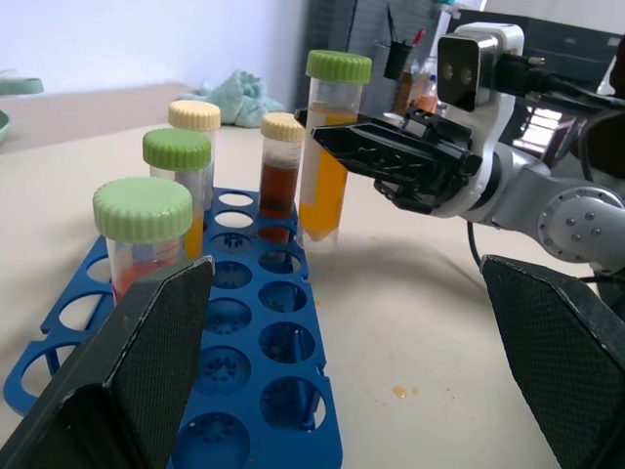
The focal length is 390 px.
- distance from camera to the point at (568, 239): 0.274 meters
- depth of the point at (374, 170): 0.225 meters
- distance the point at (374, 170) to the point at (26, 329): 0.220 meters
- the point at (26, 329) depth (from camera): 0.217 meters
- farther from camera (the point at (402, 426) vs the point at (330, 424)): The point at (402, 426)
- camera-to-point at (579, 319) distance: 0.066 meters
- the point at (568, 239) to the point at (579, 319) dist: 0.250 meters
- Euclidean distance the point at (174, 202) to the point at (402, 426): 0.167 meters
